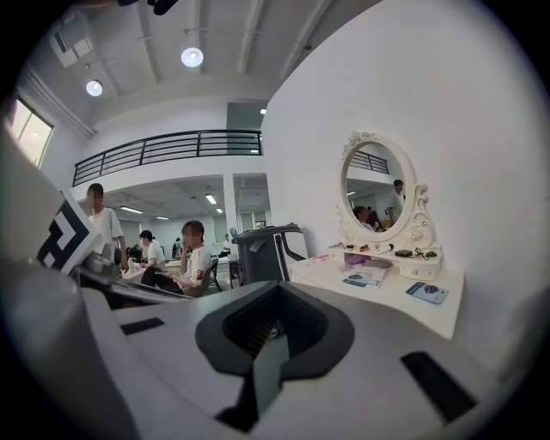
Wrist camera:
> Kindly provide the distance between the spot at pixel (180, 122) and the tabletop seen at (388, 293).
4.72 m
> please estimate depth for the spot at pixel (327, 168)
1.03 m
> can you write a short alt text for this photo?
a fisheye view of a bright indoor workspace with a white dressing table on the right and people in the background.
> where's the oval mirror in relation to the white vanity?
the oval mirror stands on top of the white vanity, against the wall.
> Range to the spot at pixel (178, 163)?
2.23 m
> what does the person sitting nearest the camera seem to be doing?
sitting with a hand raised to their face
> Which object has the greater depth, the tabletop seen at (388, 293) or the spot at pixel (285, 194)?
the spot at pixel (285, 194)
